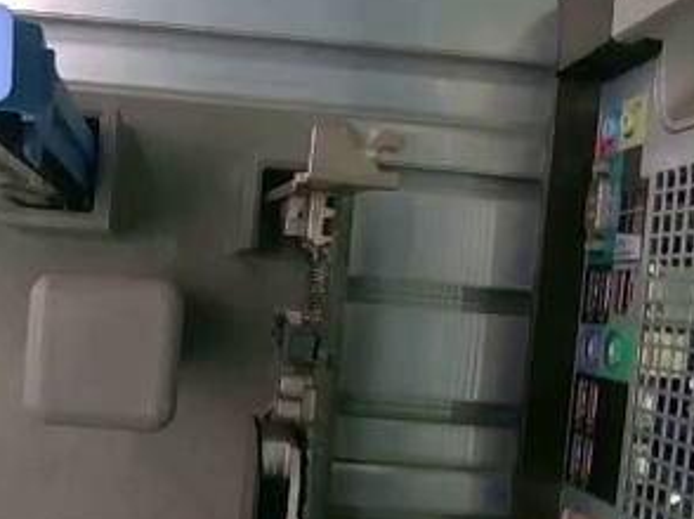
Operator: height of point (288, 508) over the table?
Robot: 83 millimetres
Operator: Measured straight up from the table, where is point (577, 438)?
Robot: 25 millimetres
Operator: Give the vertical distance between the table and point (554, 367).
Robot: 18 millimetres
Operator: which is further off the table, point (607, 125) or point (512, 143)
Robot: point (607, 125)
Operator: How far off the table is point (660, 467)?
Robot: 76 millimetres
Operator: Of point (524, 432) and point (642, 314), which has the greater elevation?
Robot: point (642, 314)
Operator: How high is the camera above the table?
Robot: 321 millimetres
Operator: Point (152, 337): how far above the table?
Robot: 147 millimetres
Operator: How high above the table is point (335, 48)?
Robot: 0 millimetres
